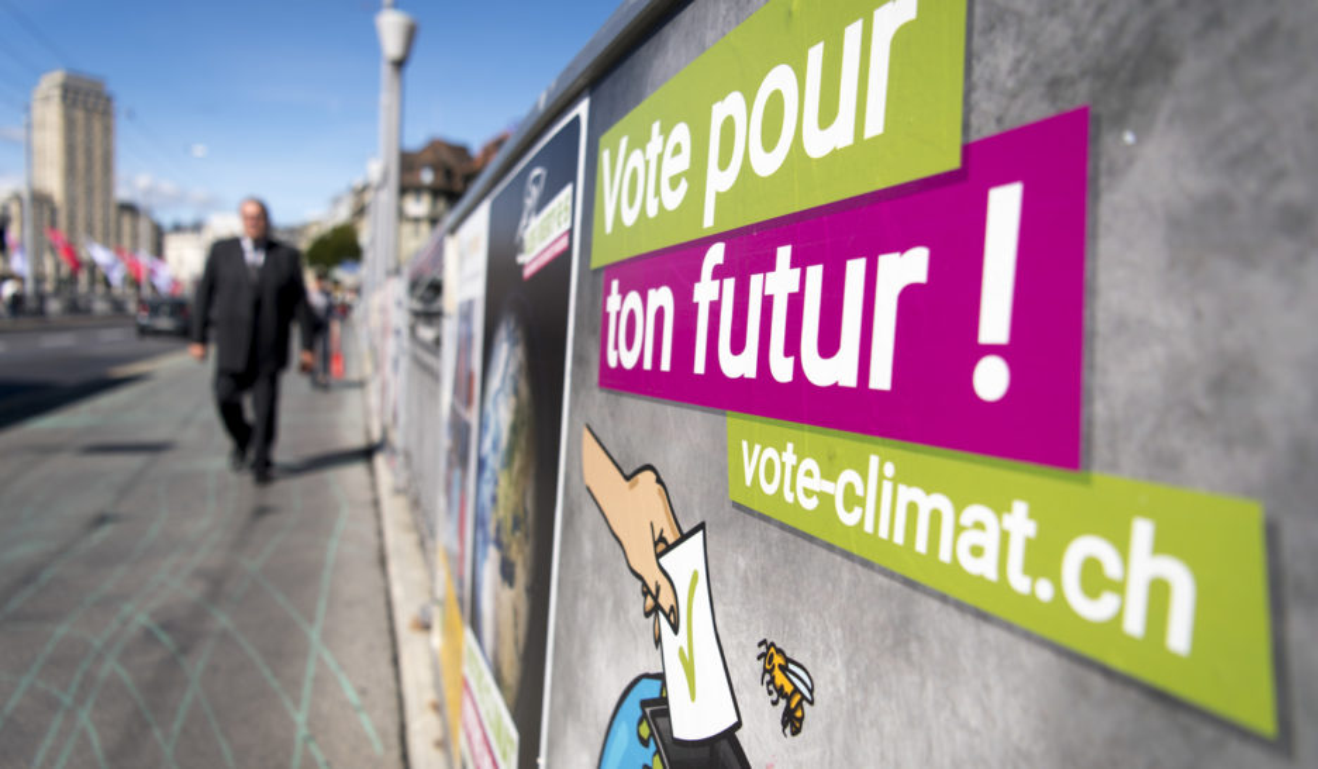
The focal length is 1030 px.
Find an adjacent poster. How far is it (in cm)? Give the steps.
Pixel: (521, 417)
Opposite edges: (521, 761), (583, 102)
Size in the image = √((583 − 521)² + (761 − 102)²) = 662 px
True size ≈ 124.7 cm
Distance from the camera = focal length × true size / size in the image = 1030 × 124.7 / 662 = 194.0 cm
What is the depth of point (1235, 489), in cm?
66.6
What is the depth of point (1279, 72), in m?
0.661
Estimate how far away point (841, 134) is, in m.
0.946
